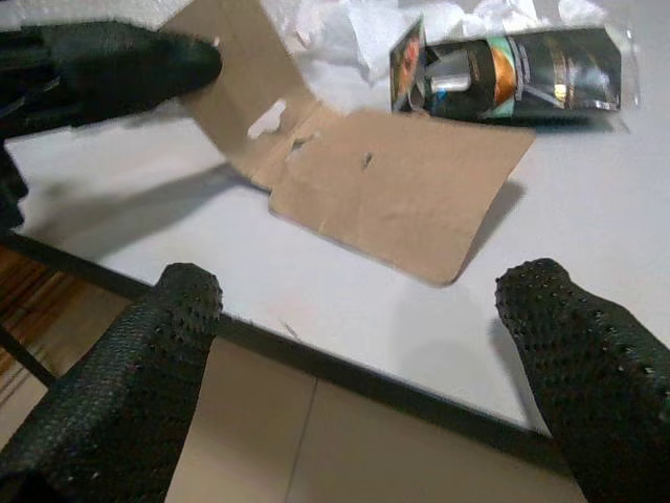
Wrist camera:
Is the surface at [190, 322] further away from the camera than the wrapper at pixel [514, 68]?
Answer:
No.
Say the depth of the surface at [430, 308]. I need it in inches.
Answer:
4.7 inches, roughly.
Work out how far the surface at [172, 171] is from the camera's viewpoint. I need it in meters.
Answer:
Estimated at 0.200 meters.
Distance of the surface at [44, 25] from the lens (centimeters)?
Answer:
Approximately 11.8 centimeters.
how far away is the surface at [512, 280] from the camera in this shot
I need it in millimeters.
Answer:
Depth: 94 millimeters.
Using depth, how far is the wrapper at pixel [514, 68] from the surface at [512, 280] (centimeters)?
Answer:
Close to 11.9 centimeters.
